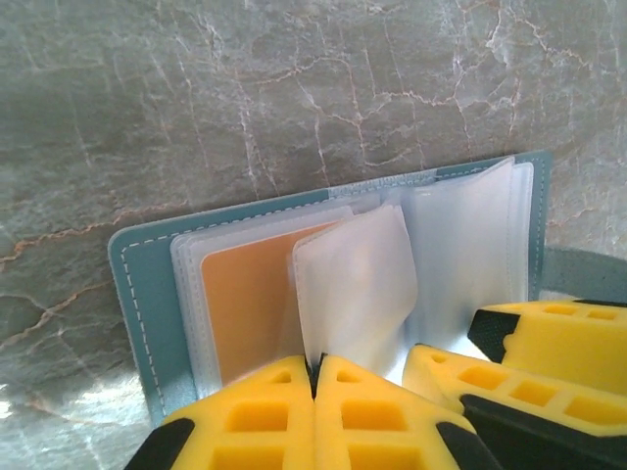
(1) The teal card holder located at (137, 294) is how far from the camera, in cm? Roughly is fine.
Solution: 9cm.
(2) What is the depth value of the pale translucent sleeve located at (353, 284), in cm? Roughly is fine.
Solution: 12cm.
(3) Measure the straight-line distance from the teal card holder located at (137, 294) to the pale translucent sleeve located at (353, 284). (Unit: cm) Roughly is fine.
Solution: 6cm.
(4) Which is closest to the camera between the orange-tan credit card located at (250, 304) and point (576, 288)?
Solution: The orange-tan credit card located at (250, 304).
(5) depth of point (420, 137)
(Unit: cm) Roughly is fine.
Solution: 13cm.
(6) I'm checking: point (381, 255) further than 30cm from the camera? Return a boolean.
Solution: False
